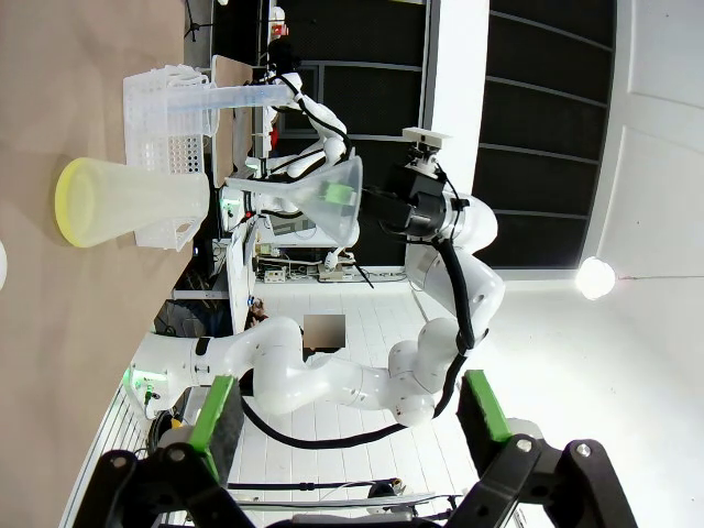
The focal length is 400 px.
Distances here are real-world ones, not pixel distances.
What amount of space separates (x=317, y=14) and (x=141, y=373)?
14.950 feet

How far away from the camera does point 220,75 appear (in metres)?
1.604

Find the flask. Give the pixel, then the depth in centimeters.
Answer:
[122, 200], 40.6 centimeters

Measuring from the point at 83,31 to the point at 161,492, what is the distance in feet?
1.611

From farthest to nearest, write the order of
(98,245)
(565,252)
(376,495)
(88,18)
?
1. (565,252)
2. (376,495)
3. (98,245)
4. (88,18)

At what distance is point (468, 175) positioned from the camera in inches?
187.69

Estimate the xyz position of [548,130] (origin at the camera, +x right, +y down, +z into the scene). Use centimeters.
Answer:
(257.5, -183.3, 450.9)

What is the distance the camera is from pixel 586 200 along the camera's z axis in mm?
5031

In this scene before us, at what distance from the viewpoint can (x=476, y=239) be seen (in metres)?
0.614

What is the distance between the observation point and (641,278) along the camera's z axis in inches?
158.15

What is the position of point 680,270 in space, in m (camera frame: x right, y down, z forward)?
(3.678, -0.015, 3.336)

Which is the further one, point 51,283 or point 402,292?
point 402,292

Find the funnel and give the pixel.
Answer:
[331, 198]

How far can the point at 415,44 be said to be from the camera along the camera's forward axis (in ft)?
13.879

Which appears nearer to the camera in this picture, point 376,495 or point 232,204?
point 376,495

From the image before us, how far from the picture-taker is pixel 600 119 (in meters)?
4.433

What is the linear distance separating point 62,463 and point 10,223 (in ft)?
0.820

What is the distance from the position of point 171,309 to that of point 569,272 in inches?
218.44

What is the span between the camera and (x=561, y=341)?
4104 mm
